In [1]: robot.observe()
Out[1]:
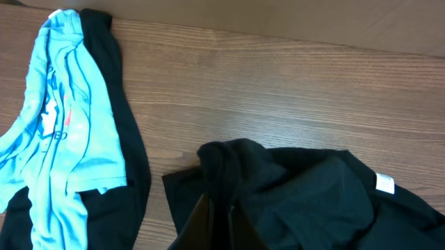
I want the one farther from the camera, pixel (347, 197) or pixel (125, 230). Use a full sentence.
Between pixel (347, 197) and pixel (125, 230), the one lying at greater depth is pixel (125, 230).
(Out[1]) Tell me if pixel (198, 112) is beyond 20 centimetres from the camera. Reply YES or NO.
YES
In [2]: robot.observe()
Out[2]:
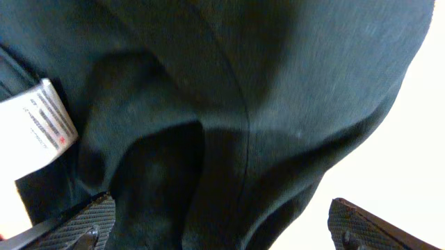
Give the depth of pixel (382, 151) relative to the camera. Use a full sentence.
As far as I can tell, pixel (382, 151) is 18.4 centimetres from the camera.
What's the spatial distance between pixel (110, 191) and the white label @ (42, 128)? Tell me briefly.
Pixel (110, 191) and the white label @ (42, 128) are 4.3 centimetres apart.
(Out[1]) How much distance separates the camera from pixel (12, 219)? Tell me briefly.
In camera coordinates, pixel (12, 219) has a depth of 38.1 centimetres.
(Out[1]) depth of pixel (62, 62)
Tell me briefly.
Pixel (62, 62) is at a depth of 40.6 centimetres.
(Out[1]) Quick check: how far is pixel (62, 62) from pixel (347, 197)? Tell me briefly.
The 3D distance between pixel (62, 62) and pixel (347, 197) comes to 51.3 centimetres.
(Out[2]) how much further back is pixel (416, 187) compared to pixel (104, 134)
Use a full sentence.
Relative to the camera, pixel (416, 187) is deeper than pixel (104, 134) by 10.5 centimetres.
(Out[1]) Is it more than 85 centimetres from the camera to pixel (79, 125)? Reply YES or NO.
NO
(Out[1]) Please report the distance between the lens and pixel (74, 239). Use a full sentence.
From where the picture was taken, pixel (74, 239) is about 35.9 centimetres away.
